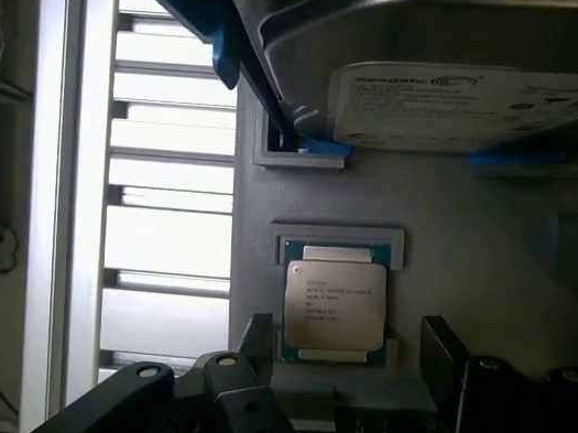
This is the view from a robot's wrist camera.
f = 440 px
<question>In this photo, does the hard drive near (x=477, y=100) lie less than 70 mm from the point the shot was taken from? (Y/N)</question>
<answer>N</answer>
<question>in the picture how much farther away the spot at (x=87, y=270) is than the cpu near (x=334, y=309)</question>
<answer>About 29 mm</answer>
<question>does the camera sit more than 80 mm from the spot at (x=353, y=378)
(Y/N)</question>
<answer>Y</answer>
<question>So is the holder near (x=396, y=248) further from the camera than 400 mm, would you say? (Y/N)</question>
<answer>N</answer>
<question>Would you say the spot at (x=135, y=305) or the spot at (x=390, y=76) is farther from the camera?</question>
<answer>The spot at (x=135, y=305)</answer>
